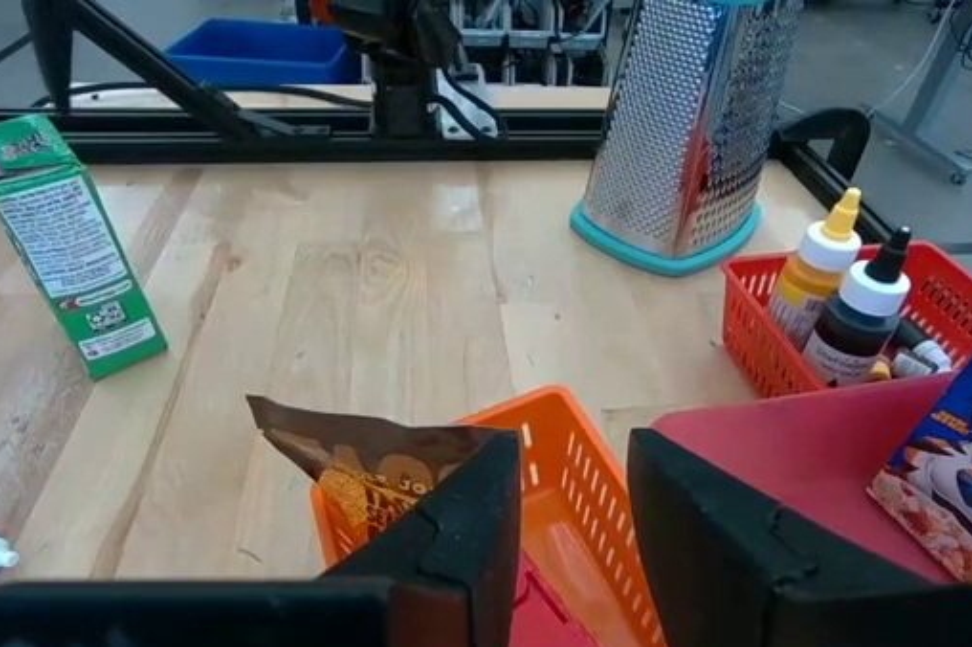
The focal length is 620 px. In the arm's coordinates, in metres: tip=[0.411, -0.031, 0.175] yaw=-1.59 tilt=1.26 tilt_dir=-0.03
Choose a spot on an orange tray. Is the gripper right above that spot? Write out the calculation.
Orange tray: pixel (578, 535)
Where the gripper would land: below the image
Error right in the image: about 0.025 m
Error up in the image: about 0.095 m
Image right, in the arm's axes = (cos(yaw), sin(yaw)) = (cos(-1.59), sin(-1.59)) = (-0.019, -1.000)
Image up, in the arm's axes = (-sin(yaw), cos(yaw)) = (1.000, -0.019)
Move = error right * image right + error up * image up = 0.025 * (-0.019, -1.000) + 0.095 * (1.000, -0.019) = (0.095, -0.027) m
New position = tip + move = (0.411, -0.031) + (0.095, -0.027) = (0.506, -0.058) m
Distance to move = sqrt(0.095^2 + (-0.027)^2) = 0.099 m
Lined up (within 0.02 m)? 0.099 >= 0.02, so no
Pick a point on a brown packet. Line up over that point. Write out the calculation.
Brown packet: pixel (375, 460)
Where the gripper would land: below the image
Error right in the image: about -0.049 m
Error up in the image: about 0.050 m
Image right, in the arm's axes = (cos(yaw), sin(yaw)) = (cos(-1.59), sin(-1.59)) = (-0.019, -1.000)
Image up, in the arm's axes = (-sin(yaw), cos(yaw)) = (1.000, -0.019)
Move = error right * image right + error up * image up = -0.049 * (-0.019, -1.000) + 0.050 * (1.000, -0.019) = (0.051, 0.048) m
New position = tip + move = (0.411, -0.031) + (0.051, 0.048) = (0.462, 0.017) m
Distance to move = sqrt(0.051^2 + 0.048^2) = 0.070 m
Lined up before moving (within 0.02 m)? 0.070 >= 0.02, so no
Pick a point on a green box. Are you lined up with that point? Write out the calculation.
Green box: pixel (25, 171)
Where the gripper would land: below the image
Error right in the image: about -0.230 m
Error up in the image: about 0.192 m
Image right, in the arm's axes = (cos(yaw), sin(yaw)) = (cos(-1.59), sin(-1.59)) = (-0.019, -1.000)
Image up, in the arm's axes = (-sin(yaw), cos(yaw)) = (1.000, -0.019)
Move = error right * image right + error up * image up = -0.230 * (-0.019, -1.000) + 0.192 * (1.000, -0.019) = (0.196, 0.226) m
New position = tip + move = (0.411, -0.031) + (0.196, 0.226) = (0.607, 0.195) m
Distance to move = sqrt(0.196^2 + 0.226^2) = 0.299 m
Lined up (within 0.02 m)? 0.299 >= 0.02, so no
